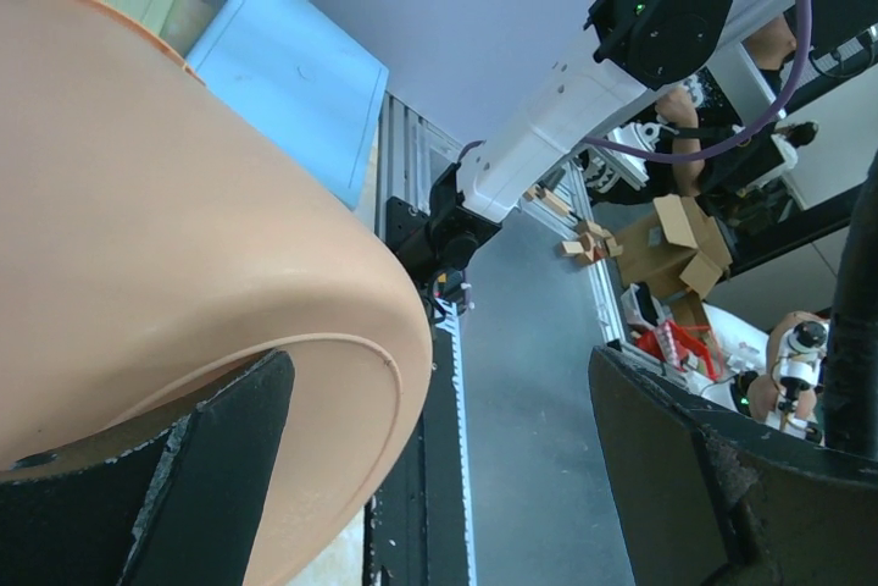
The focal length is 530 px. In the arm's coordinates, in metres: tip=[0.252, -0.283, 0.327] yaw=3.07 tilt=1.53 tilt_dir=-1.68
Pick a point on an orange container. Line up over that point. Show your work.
Orange container: pixel (95, 244)
Where the gripper would land: (130, 546)
Error right in the image ≈ -0.087 m
Error up in the image ≈ -0.005 m, after correcting for the viewing angle (in raw pixels, the point is above the landing spot)
Image right, in the arm's axes = (cos(yaw), sin(yaw)) = (cos(3.07), sin(3.07)) = (-0.997, 0.072)
Image up, in the arm's axes = (-sin(yaw), cos(yaw)) = (-0.072, -0.997)
Move = error right · image right + error up · image up = -0.087 · (-0.997, 0.072) + (-0.005) · (-0.072, -0.997) = (0.087, -0.001) m
Goal = tip + move = (0.252, -0.283) + (0.087, -0.001) = (0.339, -0.284) m
Length of the move = √(0.087² + (-0.001)²) = 0.087 m
Already lined up (within 0.02 m)? 0.087 ≥ 0.02, so no
